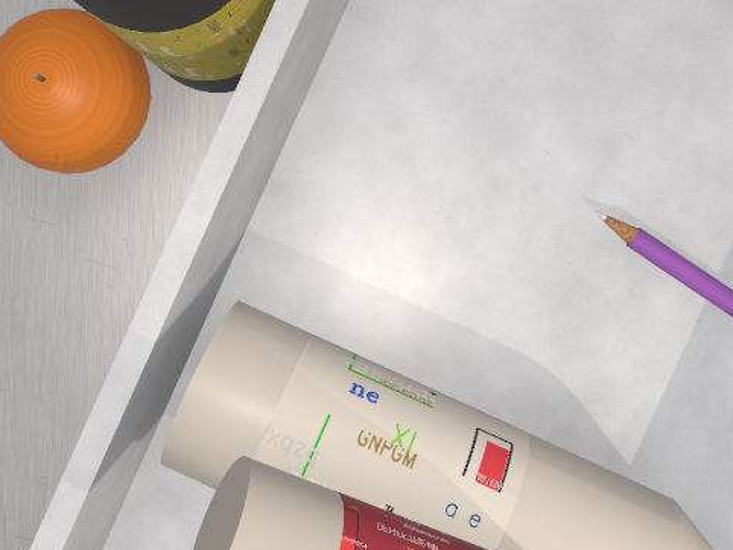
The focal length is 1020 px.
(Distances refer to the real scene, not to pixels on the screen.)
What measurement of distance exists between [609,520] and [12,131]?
332mm

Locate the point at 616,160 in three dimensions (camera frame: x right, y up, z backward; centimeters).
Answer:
(13.2, 6.1, -53.9)

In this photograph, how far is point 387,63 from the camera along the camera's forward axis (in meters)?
0.540

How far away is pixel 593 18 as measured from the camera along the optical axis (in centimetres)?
53.7

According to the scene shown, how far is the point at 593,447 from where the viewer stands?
544 millimetres

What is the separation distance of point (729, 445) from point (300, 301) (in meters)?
0.237

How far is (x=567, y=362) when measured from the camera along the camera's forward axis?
0.543 meters

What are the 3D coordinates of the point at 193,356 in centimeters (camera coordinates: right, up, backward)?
(-9.3, -4.4, -54.6)

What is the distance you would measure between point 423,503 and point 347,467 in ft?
0.123

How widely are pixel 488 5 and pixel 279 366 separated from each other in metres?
0.224

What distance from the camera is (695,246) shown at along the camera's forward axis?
54.0 centimetres

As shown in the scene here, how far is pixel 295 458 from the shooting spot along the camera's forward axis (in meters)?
0.458

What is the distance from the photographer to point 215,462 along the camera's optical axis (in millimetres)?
466

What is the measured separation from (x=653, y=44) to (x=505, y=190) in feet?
0.356

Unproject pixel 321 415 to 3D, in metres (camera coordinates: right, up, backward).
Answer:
(-0.020, -0.063, -0.461)

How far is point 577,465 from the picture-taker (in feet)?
1.592

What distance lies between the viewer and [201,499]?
548mm
